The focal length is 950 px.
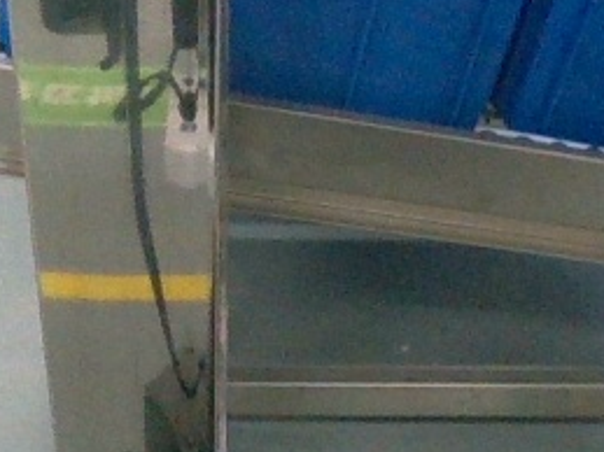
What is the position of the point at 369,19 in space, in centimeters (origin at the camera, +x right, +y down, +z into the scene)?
(5.7, -18.2, 84.4)

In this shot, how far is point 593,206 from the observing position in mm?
892

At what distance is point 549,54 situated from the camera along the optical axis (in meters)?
0.878

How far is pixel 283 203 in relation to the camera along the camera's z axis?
87.1 centimetres

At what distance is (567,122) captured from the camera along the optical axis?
3.012ft

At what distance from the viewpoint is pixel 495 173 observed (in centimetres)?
86.9

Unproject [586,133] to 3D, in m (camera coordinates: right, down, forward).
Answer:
(0.270, -0.088, 0.927)

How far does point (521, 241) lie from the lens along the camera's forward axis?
90.5 centimetres

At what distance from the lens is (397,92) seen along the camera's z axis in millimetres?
883

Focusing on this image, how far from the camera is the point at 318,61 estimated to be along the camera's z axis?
86.0cm

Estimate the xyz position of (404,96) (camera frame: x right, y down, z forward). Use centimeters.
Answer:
(9.2, -12.0, 88.6)

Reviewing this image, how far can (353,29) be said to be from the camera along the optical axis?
2.780 feet
